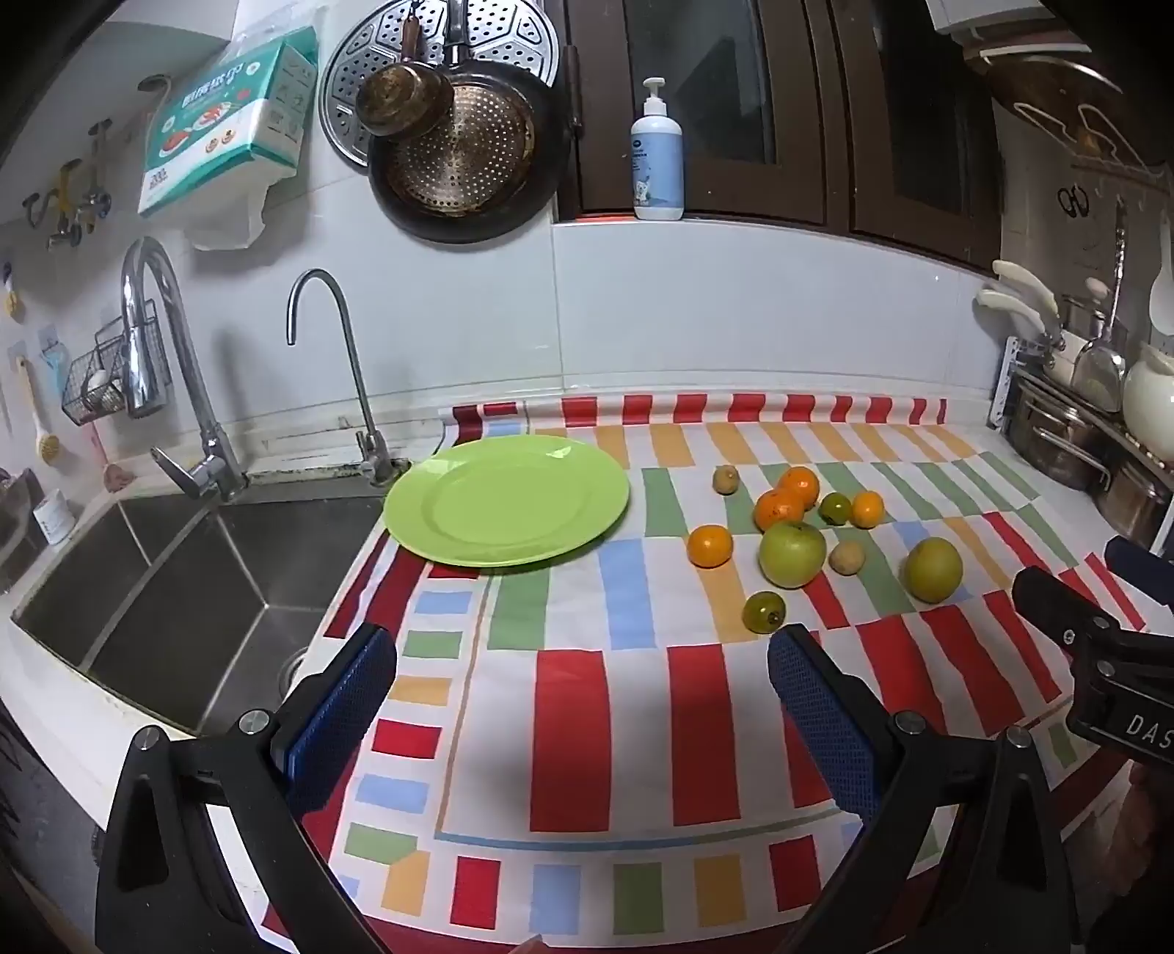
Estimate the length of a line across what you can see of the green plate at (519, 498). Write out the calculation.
Actual span ≈ 21.6 cm
Edge pixels: (384, 518), (628, 483)
Span in pixels = √((628 - 384)² + (518 - 483)²) = 246 px
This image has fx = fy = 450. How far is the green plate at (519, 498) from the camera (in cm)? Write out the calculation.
Depth = focal length × actual span / span in pixels = 450 × 21.6 / 246 = 39.5 cm
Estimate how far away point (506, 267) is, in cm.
46.3
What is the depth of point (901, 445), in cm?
47.7
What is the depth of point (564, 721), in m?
0.228
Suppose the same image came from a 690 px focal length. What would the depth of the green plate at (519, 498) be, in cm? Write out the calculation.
Depth = focal length × actual span / span in pixels = 690 × 21.6 / 246 = 60.6 cm
